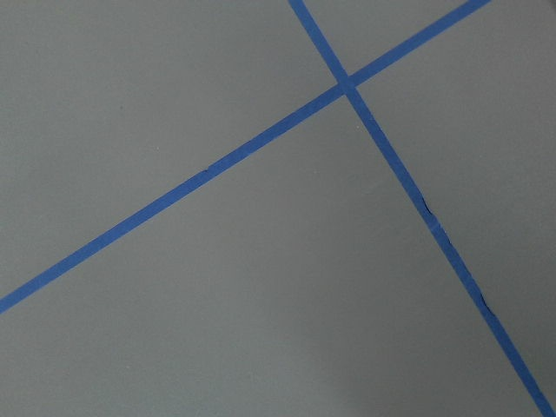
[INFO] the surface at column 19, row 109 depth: 0.33 meters
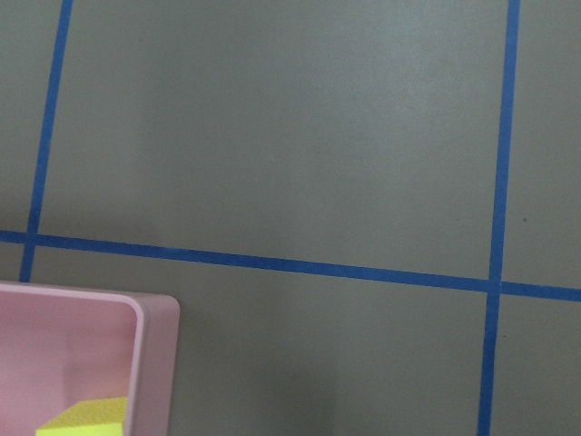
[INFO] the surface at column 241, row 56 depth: 0.37 meters
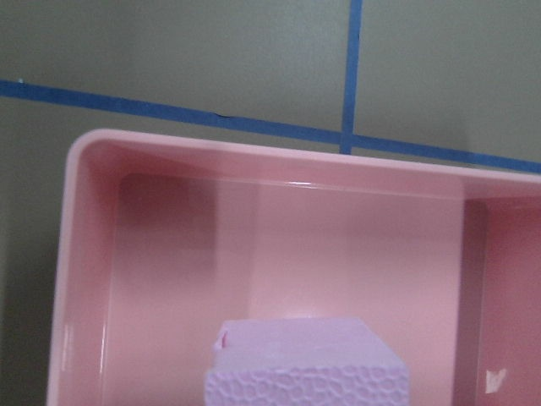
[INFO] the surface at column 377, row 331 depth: 0.30 meters
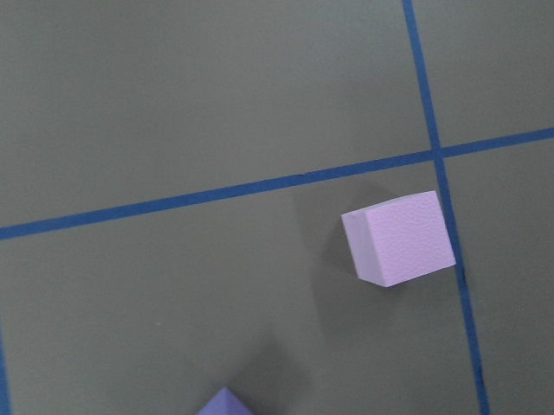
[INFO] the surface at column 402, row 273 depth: 0.31 meters
